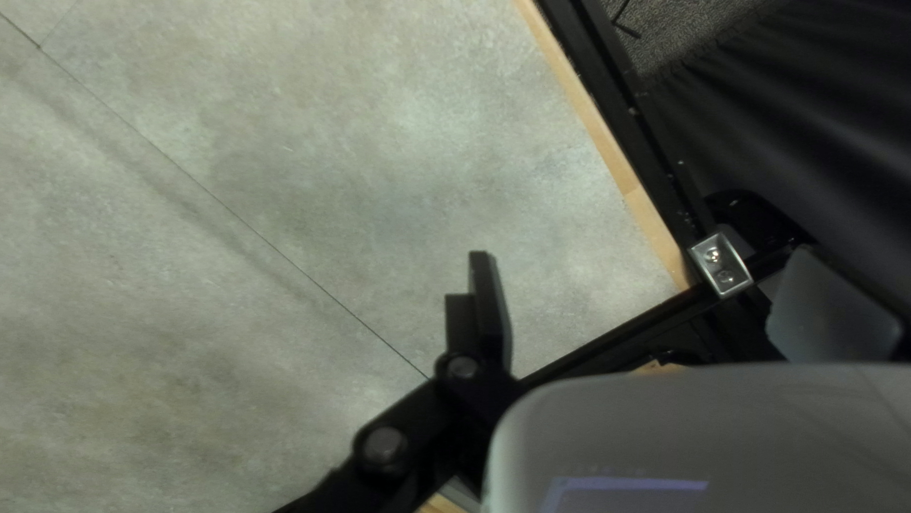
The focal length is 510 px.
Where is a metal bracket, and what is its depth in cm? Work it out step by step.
Location: (713, 251)
Opposite edges: (704, 239), (738, 292)
Apparent size = √((738 - 704)² + (292 - 239)²) = 63 px
Actual size ≈ 3.4 cm
Depth = focal length · actual size / apparent size = 510 · 3.4 / 63 = 27.5 cm
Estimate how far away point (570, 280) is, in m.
0.29
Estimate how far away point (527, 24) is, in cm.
21.5
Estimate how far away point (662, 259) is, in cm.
28.8
